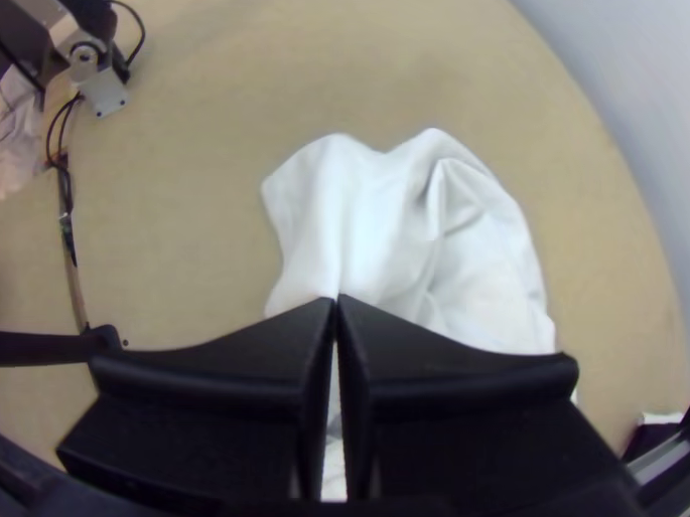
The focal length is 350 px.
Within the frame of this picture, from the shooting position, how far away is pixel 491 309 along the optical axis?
12.13 inches

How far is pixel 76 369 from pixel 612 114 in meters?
0.846

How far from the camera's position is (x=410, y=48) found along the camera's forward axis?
398 millimetres

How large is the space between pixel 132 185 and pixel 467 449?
409mm

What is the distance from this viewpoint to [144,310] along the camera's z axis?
0.314 meters

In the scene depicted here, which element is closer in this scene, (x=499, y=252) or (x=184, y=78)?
(x=499, y=252)

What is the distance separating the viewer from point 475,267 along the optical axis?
313mm

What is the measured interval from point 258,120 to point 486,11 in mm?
426

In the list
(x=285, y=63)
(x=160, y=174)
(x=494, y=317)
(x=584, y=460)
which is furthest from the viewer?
(x=285, y=63)

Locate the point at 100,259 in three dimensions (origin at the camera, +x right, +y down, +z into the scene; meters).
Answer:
(-0.274, 0.010, 0.319)

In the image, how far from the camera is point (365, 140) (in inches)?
14.36

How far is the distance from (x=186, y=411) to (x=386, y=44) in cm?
47.5

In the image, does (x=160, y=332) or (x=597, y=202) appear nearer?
(x=160, y=332)

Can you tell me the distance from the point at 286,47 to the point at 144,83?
201 millimetres

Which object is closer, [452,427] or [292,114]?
[452,427]

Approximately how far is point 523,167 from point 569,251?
120 mm

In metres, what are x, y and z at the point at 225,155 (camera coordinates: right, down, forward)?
(-0.132, -0.111, 0.351)

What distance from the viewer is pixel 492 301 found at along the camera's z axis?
309mm

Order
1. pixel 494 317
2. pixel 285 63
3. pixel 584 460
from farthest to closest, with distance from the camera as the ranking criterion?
pixel 285 63 > pixel 494 317 > pixel 584 460

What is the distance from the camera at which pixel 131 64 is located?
36.8cm

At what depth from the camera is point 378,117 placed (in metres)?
0.372

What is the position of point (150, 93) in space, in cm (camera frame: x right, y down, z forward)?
(-25.5, -20.8, 36.1)

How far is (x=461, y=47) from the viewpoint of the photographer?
0.406 m
